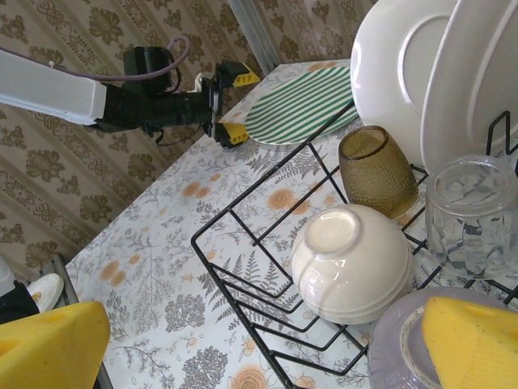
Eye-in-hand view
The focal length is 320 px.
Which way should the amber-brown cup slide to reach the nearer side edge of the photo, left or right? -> right
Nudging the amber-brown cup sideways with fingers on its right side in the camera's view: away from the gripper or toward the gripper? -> toward the gripper
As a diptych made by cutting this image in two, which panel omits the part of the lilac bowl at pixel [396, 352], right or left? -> left
